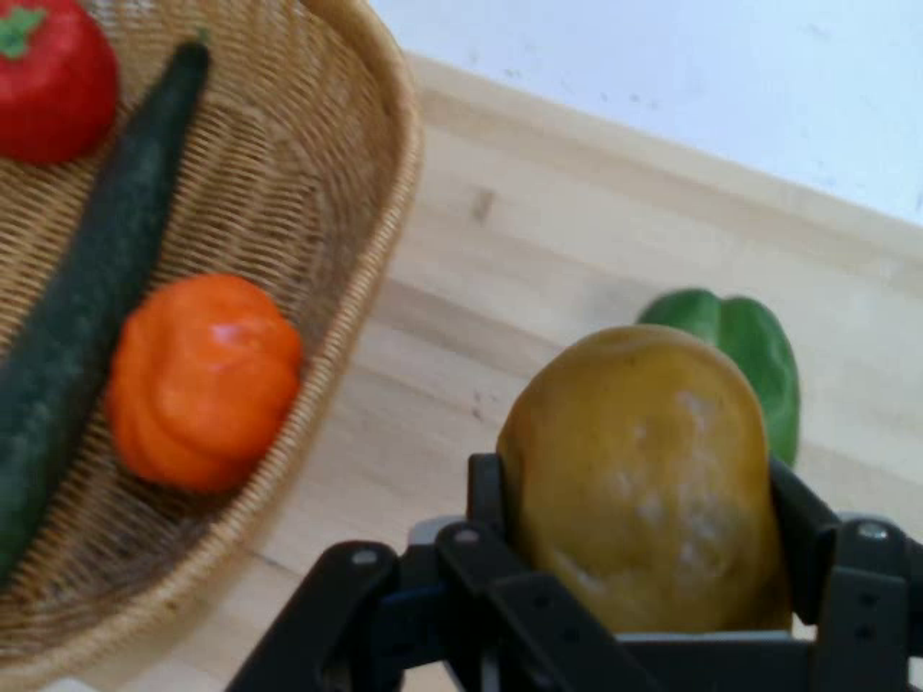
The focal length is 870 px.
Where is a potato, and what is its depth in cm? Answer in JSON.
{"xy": [642, 477], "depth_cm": 14.9}
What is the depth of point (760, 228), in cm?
43.6
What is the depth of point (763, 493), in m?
0.158
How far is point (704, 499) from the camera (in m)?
0.149
